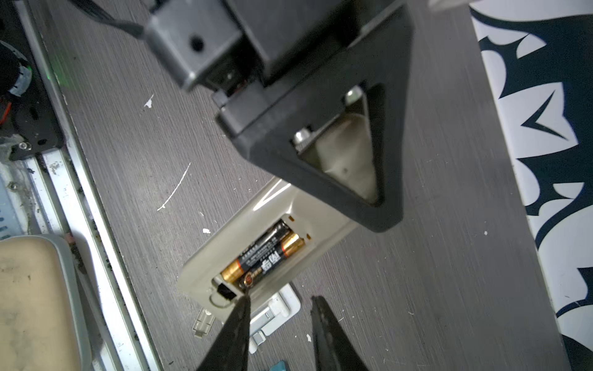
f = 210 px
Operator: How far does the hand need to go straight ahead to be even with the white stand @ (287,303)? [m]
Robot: 0.147 meters
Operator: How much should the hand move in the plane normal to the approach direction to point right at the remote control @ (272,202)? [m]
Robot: 0.004 meters to the left, then 0.034 meters up
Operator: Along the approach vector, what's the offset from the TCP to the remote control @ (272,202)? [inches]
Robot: 1.1 inches
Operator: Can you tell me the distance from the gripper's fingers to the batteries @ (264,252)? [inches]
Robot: 1.1 inches
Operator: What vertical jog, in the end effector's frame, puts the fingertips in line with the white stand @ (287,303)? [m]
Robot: 0.204 meters down
